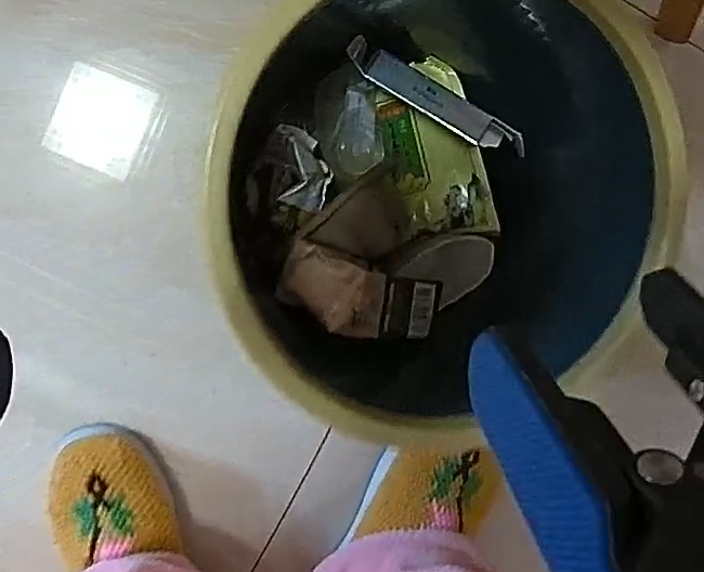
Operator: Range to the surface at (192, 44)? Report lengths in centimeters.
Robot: 50.5
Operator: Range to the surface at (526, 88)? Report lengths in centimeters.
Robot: 42.6
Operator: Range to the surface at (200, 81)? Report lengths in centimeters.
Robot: 51.3
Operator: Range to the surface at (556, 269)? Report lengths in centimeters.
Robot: 43.8
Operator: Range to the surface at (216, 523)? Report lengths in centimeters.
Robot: 60.2
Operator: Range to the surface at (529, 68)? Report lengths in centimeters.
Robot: 40.8
